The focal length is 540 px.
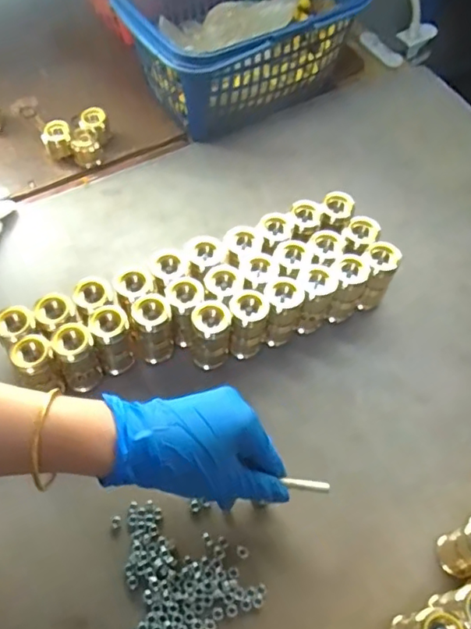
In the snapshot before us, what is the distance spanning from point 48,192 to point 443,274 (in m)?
0.415

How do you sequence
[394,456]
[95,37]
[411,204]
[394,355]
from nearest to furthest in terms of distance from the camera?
[394,456], [394,355], [411,204], [95,37]

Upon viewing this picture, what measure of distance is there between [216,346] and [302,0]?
0.432 metres

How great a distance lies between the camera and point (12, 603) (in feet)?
1.177

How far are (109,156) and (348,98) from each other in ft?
0.954

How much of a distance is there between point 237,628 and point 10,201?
45.8 centimetres

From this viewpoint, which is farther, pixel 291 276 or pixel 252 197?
pixel 252 197

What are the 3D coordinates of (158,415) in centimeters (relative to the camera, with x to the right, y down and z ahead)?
(-4.8, 6.4, 33.5)

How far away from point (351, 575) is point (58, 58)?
69.8 cm

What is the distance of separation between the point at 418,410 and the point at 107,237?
338 mm

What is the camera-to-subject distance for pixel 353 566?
389 millimetres

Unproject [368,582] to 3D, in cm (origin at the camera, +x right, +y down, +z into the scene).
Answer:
(9.8, 19.7, 38.3)

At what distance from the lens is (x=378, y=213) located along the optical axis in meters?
0.583

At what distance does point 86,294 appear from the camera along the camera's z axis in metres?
0.452

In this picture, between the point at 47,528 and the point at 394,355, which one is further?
the point at 394,355

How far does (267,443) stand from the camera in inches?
14.03

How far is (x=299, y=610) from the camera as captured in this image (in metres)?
0.370

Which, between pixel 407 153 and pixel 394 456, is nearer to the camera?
pixel 394 456

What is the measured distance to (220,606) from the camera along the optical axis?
1.199 feet

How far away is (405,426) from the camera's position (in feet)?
1.507

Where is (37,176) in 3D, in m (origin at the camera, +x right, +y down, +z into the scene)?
(-0.215, -0.147, 0.603)

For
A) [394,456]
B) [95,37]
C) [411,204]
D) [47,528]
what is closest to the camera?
[47,528]

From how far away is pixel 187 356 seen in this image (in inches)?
19.07
